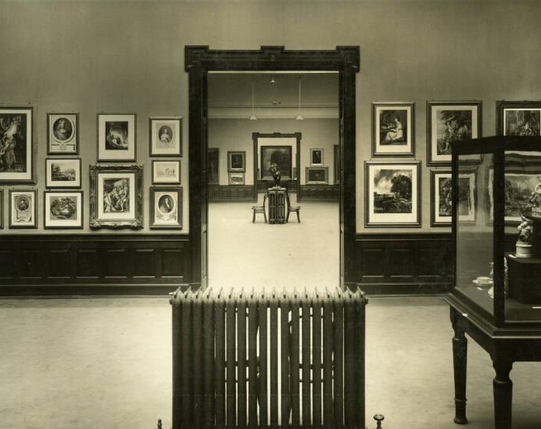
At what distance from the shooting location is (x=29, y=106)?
27.0ft

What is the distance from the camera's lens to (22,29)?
817 centimetres

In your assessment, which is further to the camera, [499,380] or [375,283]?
[375,283]

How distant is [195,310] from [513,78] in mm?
6908

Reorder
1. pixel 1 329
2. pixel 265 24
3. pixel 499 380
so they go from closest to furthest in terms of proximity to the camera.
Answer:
pixel 499 380 < pixel 1 329 < pixel 265 24

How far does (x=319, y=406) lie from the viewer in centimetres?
368

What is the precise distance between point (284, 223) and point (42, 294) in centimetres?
1072

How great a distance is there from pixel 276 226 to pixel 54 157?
1009 centimetres

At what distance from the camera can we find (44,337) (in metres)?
6.54

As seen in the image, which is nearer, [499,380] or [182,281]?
[499,380]

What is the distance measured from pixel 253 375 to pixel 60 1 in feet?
23.3

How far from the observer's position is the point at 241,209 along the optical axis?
23.9m

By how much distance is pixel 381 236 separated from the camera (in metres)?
8.33

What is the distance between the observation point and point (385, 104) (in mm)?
8179

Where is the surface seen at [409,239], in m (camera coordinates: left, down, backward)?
(-2.26, 0.40, -8.32)

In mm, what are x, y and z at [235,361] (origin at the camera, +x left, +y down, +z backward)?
(244, 1035, -3650)

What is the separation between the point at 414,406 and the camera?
4.57 metres

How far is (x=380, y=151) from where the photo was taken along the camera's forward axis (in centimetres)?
824

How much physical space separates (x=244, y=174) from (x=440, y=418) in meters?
23.6

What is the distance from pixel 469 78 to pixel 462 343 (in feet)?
17.5

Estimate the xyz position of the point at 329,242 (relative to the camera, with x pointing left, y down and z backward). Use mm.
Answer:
(-1581, 745, -13772)

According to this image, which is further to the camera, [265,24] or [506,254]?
[265,24]

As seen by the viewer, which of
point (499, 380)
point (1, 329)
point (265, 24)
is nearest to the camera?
point (499, 380)
